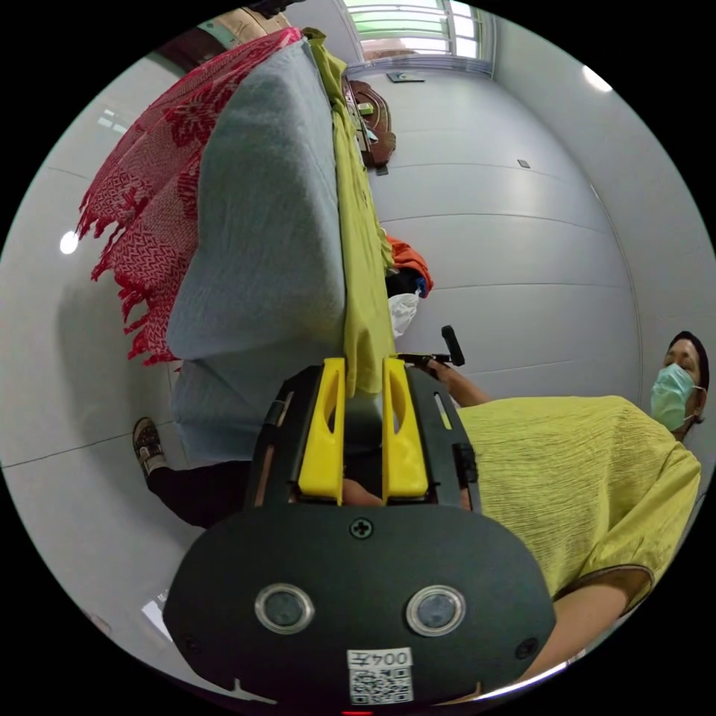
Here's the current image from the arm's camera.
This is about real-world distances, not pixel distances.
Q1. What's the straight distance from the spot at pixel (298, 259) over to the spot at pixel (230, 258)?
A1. I get 55 mm.

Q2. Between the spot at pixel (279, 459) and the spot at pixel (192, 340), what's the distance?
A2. About 158 mm.

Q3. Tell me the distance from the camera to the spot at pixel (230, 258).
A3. 126 mm from the camera.

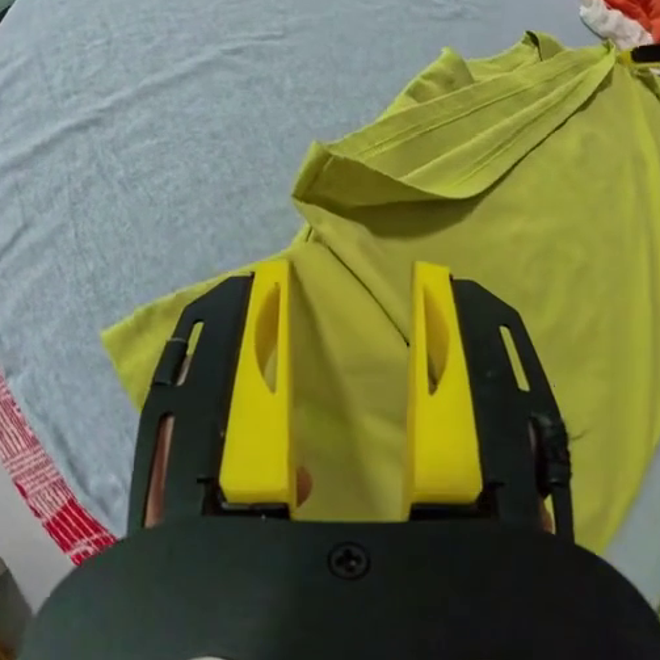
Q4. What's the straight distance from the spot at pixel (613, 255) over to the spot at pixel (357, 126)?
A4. I get 266 mm.

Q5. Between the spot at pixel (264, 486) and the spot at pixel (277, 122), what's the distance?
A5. About 227 mm.

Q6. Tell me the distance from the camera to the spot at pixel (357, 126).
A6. 235 mm from the camera.

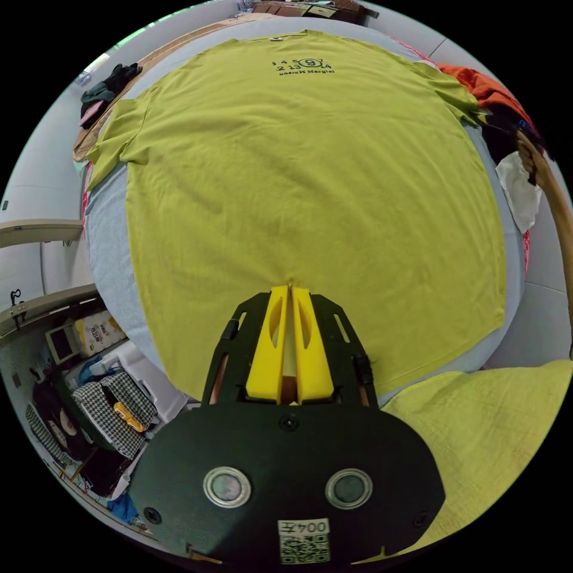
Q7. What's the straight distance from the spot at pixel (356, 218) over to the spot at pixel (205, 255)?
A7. I get 143 mm.

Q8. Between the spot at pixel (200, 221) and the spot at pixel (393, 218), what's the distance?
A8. About 182 mm.

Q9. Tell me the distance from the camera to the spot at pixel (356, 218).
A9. 135 mm from the camera.

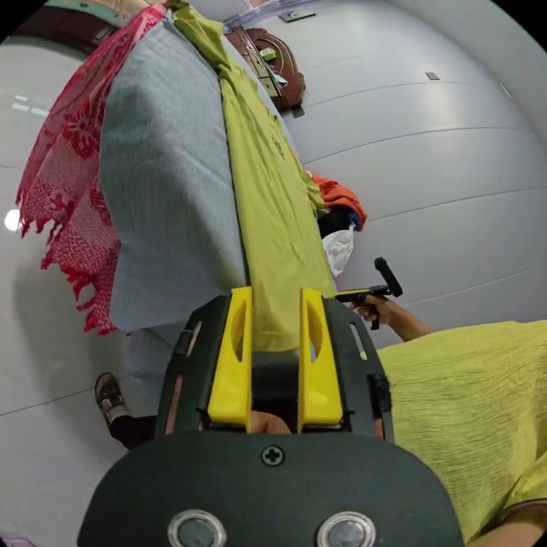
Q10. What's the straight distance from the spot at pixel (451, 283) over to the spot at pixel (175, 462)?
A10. I get 1530 mm.

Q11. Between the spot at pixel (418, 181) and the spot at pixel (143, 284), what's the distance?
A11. About 1536 mm.

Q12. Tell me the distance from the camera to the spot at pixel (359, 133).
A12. 1230 mm from the camera.

